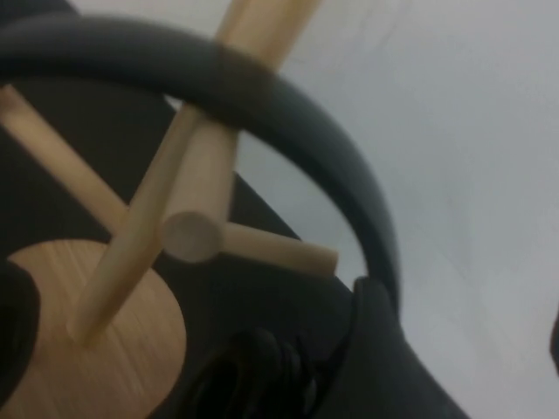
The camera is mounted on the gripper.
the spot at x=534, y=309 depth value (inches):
12.4
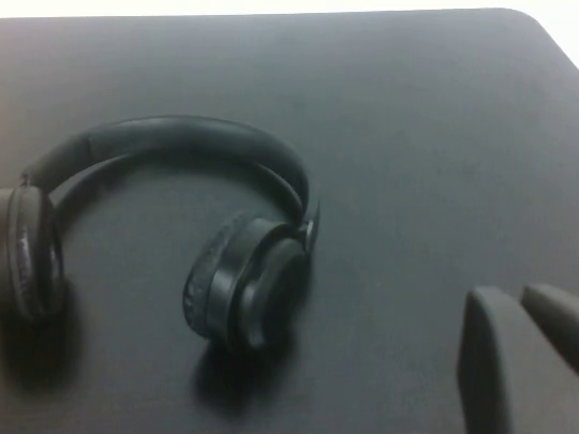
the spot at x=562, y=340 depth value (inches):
3.8
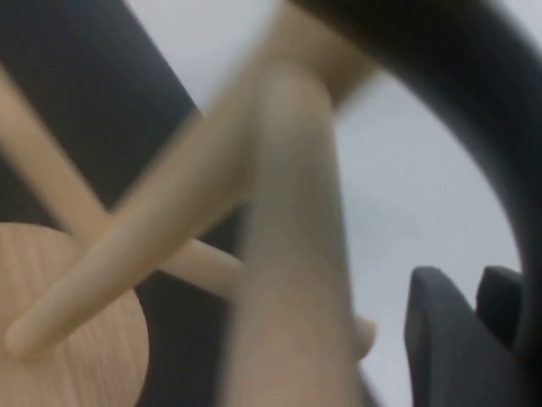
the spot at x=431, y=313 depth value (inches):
4.1
